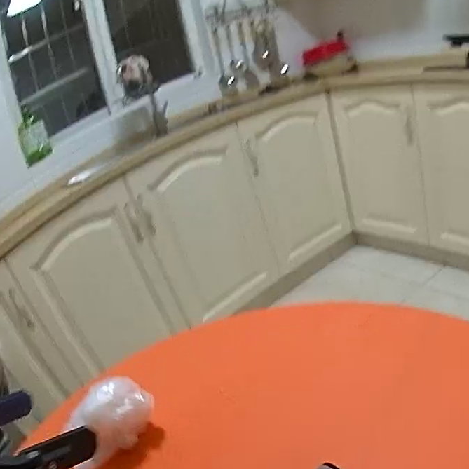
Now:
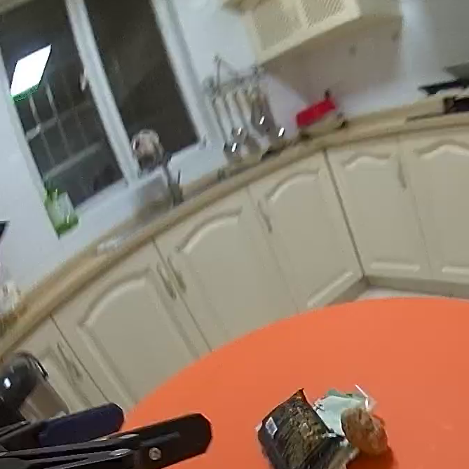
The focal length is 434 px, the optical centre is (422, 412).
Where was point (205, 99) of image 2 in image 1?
[206, 26]
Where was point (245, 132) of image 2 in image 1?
[244, 65]
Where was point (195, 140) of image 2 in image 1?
[190, 70]
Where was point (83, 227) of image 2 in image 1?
[56, 157]
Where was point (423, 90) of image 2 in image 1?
[447, 40]
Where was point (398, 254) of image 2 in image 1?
[394, 212]
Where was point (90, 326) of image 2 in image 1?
[46, 269]
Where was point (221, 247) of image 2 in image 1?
[199, 188]
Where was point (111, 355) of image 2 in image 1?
[67, 303]
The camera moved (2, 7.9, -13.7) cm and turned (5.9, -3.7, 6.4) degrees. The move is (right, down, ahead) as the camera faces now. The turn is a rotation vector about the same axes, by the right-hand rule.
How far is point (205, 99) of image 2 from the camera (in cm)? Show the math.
Same point in image 1: (206, 26)
Lens distortion: too large to triangulate
Depth ≈ 151.2 cm
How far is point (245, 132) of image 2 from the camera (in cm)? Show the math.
Same point in image 1: (244, 65)
Lens distortion: too large to triangulate
Depth ≈ 174.3 cm
